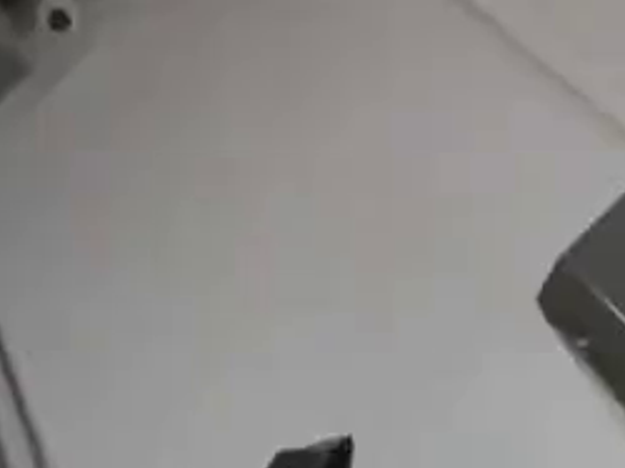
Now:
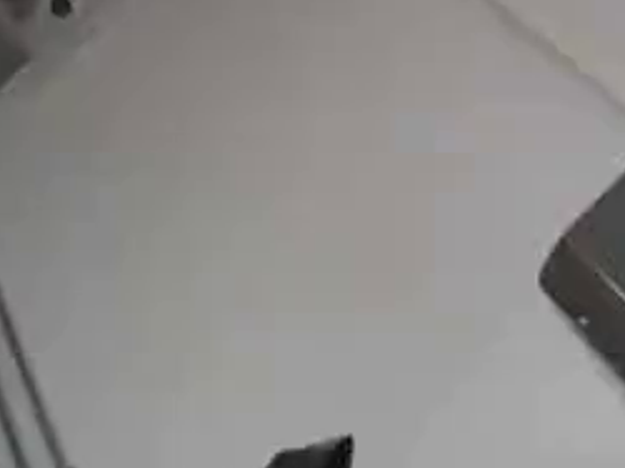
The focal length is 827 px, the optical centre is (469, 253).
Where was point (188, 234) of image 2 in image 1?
[182, 250]
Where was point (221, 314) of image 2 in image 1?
[214, 331]
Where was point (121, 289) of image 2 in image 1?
[113, 304]
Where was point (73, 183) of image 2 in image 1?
[67, 198]
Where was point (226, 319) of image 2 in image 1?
[218, 336]
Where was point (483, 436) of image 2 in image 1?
[477, 458]
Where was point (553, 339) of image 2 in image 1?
[549, 360]
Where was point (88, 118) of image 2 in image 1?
[84, 133]
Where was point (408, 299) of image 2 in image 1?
[403, 318]
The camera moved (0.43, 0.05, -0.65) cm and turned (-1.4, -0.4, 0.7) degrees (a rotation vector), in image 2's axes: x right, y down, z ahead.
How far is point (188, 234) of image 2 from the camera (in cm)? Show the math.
Match in image 1: (182, 250)
Lens distortion: small
Corrected for the turn = (182, 250) rotated by (1.4, 0.4, -0.7) degrees = (188, 233)
Shift in y = 233 - 234 = -1 px, too small to triangulate
Depth: about 192.8 cm
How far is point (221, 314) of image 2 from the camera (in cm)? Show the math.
Match in image 1: (214, 331)
Lens distortion: small
Corrected for the turn = (214, 331) rotated by (1.4, 0.4, -0.7) degrees = (222, 314)
Shift in x = 222 - 221 = 1 px, too small to triangulate
Depth: about 178.3 cm
